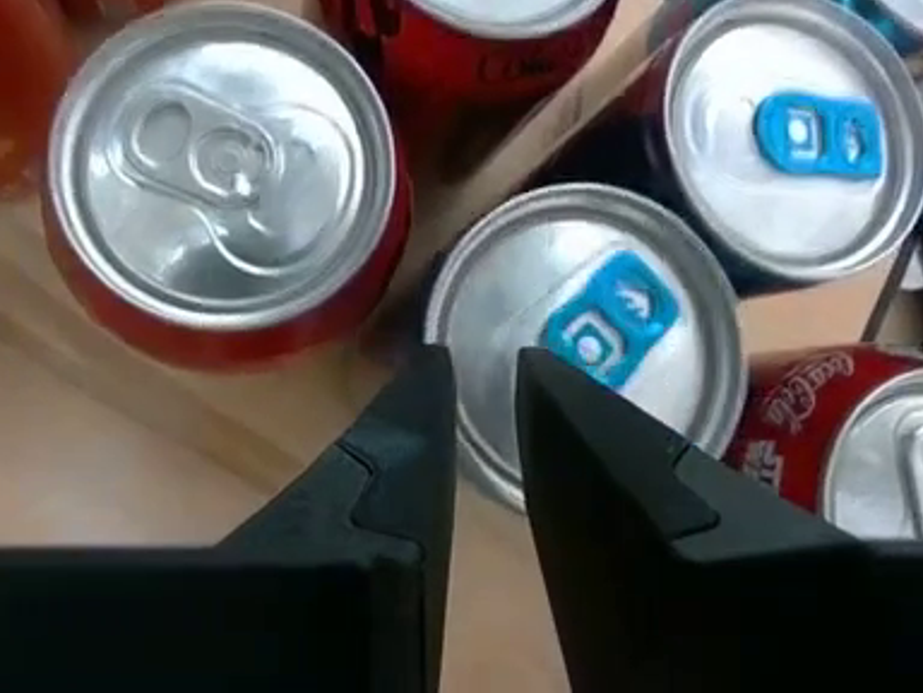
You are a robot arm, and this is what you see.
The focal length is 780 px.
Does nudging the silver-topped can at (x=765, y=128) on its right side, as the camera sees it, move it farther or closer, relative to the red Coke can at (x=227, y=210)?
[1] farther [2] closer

[2]

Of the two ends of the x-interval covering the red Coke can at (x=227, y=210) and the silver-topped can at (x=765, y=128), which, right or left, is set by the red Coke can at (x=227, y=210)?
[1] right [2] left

[2]

